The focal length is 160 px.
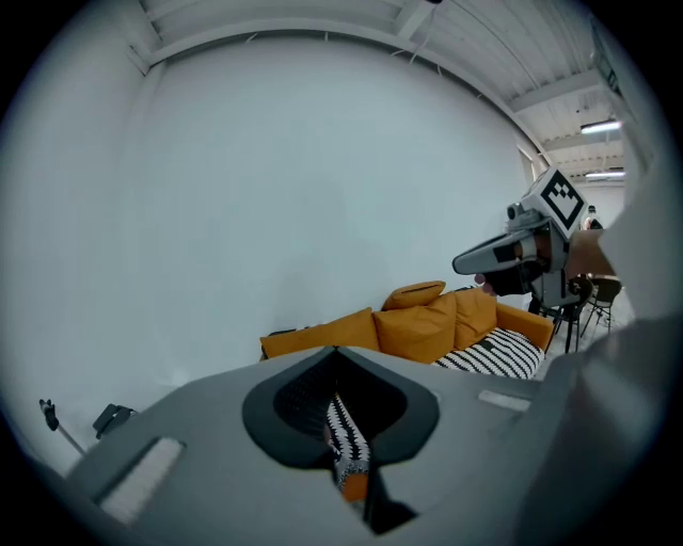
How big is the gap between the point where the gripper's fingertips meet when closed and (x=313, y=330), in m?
0.672

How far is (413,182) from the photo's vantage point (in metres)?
0.873

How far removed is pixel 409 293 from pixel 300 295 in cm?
56.9

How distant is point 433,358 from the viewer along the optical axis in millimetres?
767

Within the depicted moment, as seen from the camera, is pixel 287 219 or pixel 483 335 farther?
pixel 483 335

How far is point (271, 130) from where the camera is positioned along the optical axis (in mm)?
646

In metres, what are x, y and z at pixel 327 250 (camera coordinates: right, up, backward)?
(-0.070, 0.107, -0.805)

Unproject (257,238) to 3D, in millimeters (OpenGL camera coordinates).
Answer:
(-399, 158, -715)

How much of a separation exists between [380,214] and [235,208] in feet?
2.459

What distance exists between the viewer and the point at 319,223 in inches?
30.66

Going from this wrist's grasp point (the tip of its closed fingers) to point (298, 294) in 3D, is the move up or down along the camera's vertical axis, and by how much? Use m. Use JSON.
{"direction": "down", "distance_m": 0.068}

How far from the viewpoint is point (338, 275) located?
835 millimetres

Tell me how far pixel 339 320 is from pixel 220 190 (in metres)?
0.880

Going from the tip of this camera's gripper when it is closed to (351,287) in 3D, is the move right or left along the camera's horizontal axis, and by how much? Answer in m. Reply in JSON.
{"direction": "right", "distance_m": 0.050}

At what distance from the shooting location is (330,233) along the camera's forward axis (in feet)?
2.619

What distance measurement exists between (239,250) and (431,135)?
4.758ft

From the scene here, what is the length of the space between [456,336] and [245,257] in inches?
49.63

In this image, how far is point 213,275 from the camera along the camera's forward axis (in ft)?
2.221

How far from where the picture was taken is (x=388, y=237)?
876 millimetres

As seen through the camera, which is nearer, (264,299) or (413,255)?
(264,299)

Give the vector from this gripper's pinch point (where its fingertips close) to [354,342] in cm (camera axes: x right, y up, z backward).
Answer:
(5.6, -27.9, -59.3)

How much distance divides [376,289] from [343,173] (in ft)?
2.170

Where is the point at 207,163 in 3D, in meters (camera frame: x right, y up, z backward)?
(-0.676, 0.547, -0.583)

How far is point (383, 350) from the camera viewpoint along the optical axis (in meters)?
0.743

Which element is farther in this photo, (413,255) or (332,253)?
(413,255)
